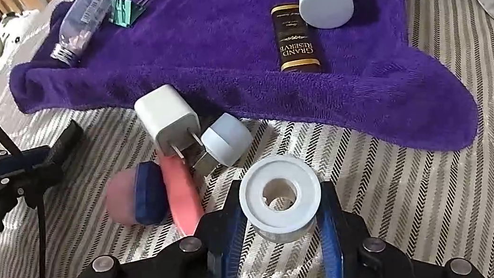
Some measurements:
For someone standing behind the camera and looking the same way, is the white charger to their right or left?
Left
To move the white charger toward the frame edge it is already nearest, should the wrist yaw right or left?
Right
If the pink-and-blue sponge gets towed away from the middle of the image, which side goes first, right or left?
Left
Coming at the pink-and-blue sponge from the side opposite the black bar: is that the left or right in the camera image?
Left
